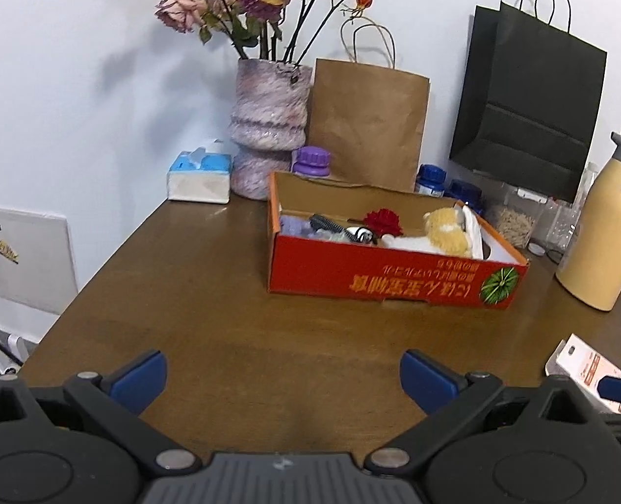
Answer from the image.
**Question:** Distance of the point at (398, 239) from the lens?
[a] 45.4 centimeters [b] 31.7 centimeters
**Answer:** a

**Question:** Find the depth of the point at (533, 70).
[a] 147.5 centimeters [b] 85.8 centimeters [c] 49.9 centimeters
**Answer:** c

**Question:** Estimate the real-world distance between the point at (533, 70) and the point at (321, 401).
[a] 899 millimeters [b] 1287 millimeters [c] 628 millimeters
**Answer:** c

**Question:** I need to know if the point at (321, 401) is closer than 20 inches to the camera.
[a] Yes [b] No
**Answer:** a

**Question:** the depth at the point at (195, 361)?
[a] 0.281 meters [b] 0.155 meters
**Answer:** a

